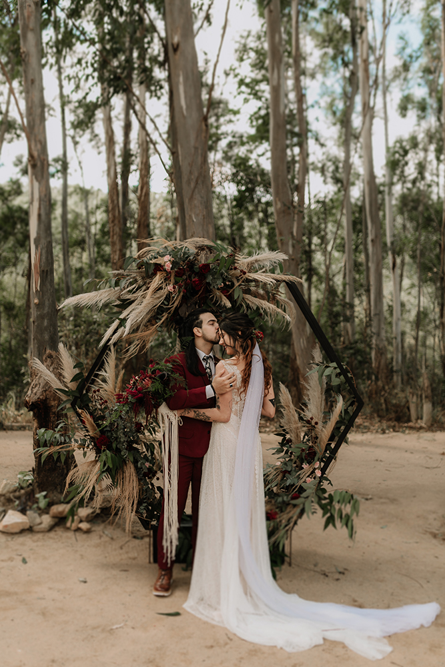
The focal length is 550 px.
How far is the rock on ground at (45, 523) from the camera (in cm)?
410.5
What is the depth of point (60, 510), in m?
4.17
